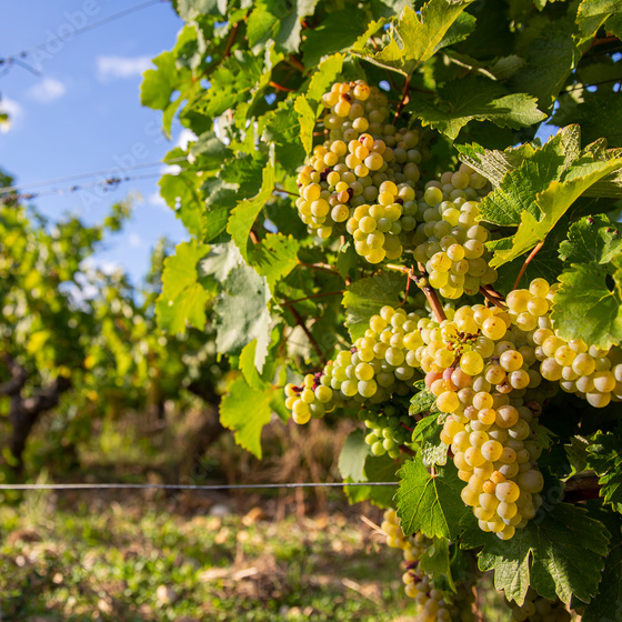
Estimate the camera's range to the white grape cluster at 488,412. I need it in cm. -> The white grape cluster at 488,412 sits about 47.8 centimetres away.
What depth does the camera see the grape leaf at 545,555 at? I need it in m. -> Approximately 0.519 metres.
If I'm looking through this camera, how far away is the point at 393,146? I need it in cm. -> Depth: 59.2 centimetres.
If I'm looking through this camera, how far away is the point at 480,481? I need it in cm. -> Its depth is about 48.9 centimetres.
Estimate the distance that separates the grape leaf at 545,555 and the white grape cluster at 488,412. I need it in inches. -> 5.1 inches
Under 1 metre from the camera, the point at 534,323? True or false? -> true
